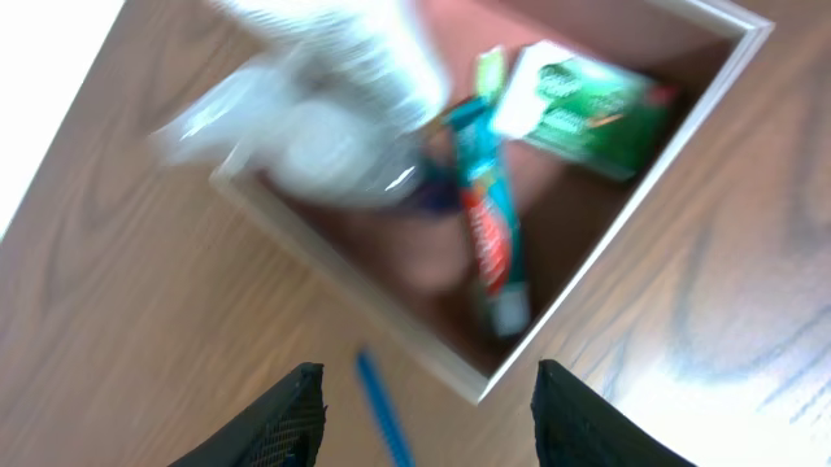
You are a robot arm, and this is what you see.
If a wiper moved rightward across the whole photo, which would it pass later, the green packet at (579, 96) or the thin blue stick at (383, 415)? the green packet
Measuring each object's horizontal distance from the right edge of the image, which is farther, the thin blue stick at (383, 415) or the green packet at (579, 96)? the thin blue stick
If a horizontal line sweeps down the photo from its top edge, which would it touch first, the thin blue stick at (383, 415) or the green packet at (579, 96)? the green packet
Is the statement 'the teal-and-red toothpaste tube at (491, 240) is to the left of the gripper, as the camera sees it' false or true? false
